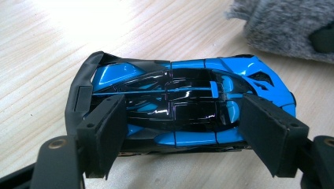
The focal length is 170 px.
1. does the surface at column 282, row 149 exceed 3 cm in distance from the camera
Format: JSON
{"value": true}
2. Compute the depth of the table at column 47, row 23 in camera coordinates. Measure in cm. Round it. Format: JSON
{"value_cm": 18}
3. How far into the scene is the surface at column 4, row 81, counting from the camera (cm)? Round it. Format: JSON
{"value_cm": 15}
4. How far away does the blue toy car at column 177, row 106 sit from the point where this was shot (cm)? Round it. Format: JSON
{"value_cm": 9}
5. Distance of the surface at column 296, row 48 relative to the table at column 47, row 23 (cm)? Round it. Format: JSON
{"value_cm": 24}
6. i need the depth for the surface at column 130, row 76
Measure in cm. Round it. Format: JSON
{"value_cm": 10}
